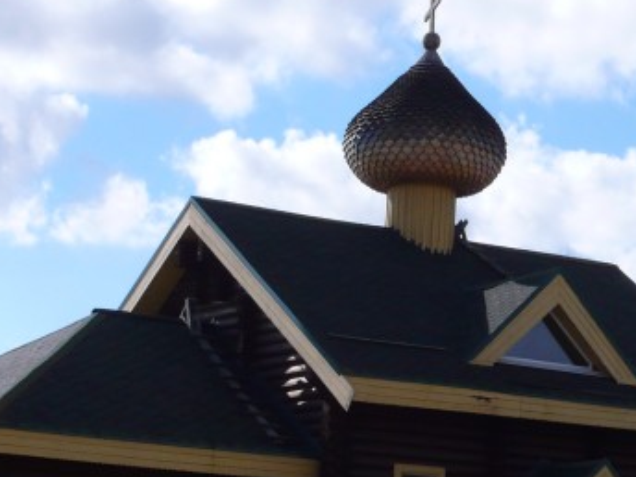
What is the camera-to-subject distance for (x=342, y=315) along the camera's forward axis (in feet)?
90.0

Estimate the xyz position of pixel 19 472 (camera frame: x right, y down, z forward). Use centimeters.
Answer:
(-348, 275, 2475)

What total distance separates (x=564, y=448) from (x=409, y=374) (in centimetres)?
325

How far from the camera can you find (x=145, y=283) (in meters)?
30.4

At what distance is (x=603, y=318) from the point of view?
104 ft

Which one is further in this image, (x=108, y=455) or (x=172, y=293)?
(x=172, y=293)

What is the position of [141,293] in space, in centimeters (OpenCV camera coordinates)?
(-253, 80, 3050)

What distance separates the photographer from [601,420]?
27.5 m

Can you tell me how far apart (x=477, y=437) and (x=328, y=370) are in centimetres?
278

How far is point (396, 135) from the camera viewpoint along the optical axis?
31.1 m

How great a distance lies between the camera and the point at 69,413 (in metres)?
24.8

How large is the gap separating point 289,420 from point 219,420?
1.28 metres

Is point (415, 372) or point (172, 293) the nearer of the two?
point (415, 372)

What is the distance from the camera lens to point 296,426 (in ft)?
88.3

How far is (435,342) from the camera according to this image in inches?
1094

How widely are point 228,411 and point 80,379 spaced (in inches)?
77.1

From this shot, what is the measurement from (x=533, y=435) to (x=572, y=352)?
1.47 m

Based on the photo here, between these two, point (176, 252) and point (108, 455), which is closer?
point (108, 455)

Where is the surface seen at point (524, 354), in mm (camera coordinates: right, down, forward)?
(2799, 1569, 28209)

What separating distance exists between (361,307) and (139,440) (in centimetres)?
438

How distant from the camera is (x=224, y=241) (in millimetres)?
28532
